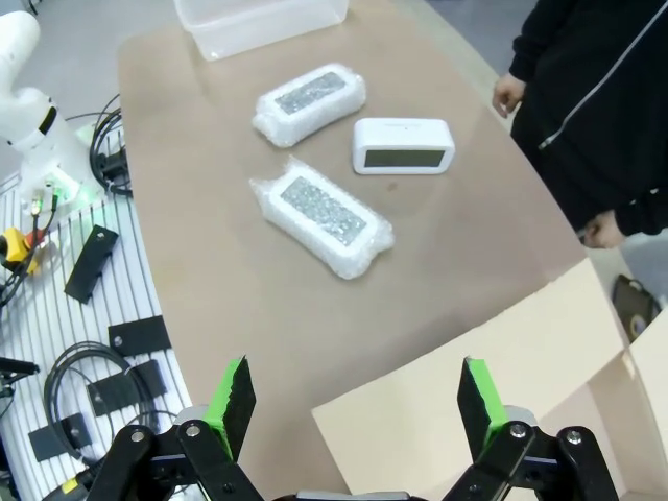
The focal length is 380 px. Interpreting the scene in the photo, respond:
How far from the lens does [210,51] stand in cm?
58.4

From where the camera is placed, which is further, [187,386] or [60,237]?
[60,237]

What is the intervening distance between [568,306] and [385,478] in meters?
0.254

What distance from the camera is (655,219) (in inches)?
19.76

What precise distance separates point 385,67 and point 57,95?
2.239 m

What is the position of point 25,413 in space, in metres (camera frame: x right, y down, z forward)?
(-0.610, 0.306, 0.520)

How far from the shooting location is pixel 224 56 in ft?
2.017

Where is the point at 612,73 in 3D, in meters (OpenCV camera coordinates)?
(0.444, -0.296, 0.430)

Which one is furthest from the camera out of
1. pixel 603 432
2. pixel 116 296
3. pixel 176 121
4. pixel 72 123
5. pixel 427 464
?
pixel 72 123

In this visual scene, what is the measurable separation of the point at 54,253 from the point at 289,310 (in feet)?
1.839

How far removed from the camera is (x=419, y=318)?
1.514ft

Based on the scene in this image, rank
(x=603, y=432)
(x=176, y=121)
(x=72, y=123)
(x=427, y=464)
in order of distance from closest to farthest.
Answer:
1. (x=427, y=464)
2. (x=603, y=432)
3. (x=176, y=121)
4. (x=72, y=123)

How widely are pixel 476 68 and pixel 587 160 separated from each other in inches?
62.41

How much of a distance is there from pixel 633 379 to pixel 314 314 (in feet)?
1.354

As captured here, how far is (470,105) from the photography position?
1.925ft

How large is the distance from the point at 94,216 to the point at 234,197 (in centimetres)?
38.1

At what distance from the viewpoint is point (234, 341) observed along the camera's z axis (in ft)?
1.467

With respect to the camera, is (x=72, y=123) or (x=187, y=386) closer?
(x=187, y=386)

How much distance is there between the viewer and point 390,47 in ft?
2.076

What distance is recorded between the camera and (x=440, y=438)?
0.307 metres

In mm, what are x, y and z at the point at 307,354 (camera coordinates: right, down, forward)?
(-32, 114, 444)

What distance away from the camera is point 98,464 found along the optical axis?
1.593ft

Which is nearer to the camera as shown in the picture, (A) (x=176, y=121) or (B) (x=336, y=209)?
(B) (x=336, y=209)
